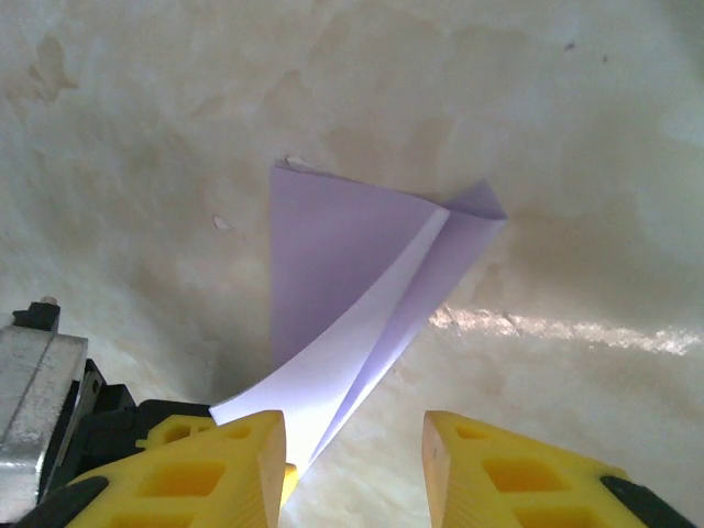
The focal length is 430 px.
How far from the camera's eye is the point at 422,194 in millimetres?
132

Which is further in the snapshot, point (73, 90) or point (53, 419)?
point (73, 90)

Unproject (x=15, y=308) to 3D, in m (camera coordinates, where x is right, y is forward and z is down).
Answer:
(-0.280, 0.356, 0.033)

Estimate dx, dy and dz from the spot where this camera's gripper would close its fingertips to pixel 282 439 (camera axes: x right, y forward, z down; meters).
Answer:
(-0.015, -0.004, 0.000)

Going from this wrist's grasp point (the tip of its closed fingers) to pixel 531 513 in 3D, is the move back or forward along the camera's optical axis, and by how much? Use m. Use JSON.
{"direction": "back", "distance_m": 0.035}

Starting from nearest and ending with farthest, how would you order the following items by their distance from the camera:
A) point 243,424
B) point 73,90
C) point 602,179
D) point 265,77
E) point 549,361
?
point 243,424, point 602,179, point 549,361, point 265,77, point 73,90

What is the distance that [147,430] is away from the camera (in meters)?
0.17

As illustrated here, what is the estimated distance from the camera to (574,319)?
0.12m

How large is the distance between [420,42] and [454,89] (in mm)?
16

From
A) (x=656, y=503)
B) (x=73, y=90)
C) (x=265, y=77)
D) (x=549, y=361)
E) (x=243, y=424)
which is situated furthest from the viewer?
(x=73, y=90)

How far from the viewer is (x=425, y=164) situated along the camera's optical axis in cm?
12.8

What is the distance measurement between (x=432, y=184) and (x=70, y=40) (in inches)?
7.37

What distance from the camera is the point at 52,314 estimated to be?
13.7cm

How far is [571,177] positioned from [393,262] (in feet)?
0.19

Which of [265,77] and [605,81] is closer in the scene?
[605,81]

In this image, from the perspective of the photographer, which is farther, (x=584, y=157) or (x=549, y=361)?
(x=549, y=361)

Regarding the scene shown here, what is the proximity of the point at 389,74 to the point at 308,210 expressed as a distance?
0.180 feet

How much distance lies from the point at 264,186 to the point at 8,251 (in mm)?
277

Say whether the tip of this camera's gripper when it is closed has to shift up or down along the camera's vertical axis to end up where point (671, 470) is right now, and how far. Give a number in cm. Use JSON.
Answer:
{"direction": "down", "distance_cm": 2.1}

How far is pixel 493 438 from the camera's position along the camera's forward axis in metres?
0.08

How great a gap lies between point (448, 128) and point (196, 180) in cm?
11.3

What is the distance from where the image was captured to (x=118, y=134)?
20.3 centimetres

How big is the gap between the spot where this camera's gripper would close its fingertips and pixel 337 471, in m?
0.12

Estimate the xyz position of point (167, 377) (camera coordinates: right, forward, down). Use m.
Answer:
(-0.109, 0.255, 0.065)

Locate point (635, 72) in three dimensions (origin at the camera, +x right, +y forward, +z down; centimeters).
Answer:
(6.3, 9.5, -4.4)

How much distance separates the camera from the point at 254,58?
0.15 meters

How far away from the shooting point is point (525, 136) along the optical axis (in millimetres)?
111
